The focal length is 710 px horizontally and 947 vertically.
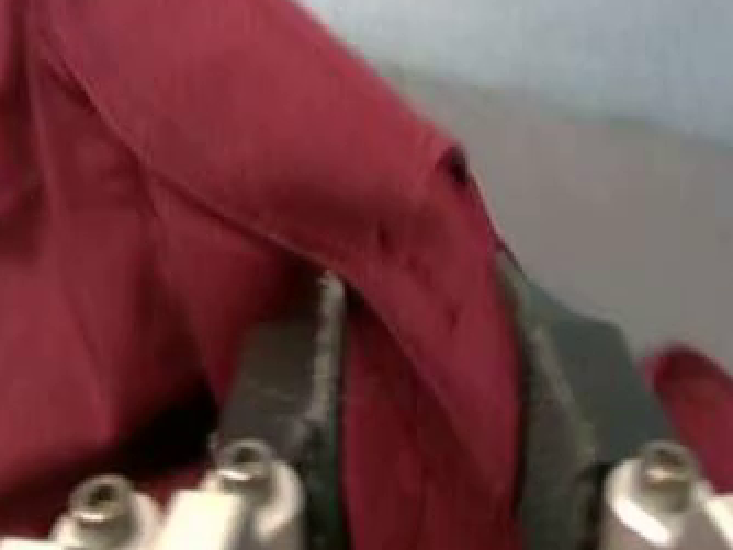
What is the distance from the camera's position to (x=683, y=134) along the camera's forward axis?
0.430 metres

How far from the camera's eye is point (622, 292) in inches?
12.66

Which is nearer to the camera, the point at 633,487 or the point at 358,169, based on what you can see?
the point at 633,487

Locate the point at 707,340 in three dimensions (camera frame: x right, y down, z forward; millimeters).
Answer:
(144, 21, 301)

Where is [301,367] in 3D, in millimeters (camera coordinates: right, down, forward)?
(-10, 11, 108)

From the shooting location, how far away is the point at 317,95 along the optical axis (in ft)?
0.448

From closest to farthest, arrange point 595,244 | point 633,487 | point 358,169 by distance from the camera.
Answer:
1. point 633,487
2. point 358,169
3. point 595,244

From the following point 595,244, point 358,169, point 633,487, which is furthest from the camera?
point 595,244

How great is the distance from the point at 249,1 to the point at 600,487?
99 mm

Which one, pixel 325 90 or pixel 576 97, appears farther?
pixel 576 97

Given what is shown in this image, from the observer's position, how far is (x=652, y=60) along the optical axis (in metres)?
0.416

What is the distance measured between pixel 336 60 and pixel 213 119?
25 mm

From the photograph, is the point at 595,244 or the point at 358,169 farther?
the point at 595,244

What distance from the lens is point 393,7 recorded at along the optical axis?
0.463 m

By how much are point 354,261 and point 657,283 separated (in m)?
0.235

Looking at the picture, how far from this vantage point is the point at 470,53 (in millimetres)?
458

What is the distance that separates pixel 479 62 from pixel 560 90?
52 millimetres

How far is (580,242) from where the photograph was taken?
346 mm

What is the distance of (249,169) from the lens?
13.7 cm

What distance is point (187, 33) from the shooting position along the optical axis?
0.144 m

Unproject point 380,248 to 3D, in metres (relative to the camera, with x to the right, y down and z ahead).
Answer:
(0.003, -0.003, 0.129)

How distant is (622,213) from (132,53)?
27.4cm

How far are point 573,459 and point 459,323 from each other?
0.033m
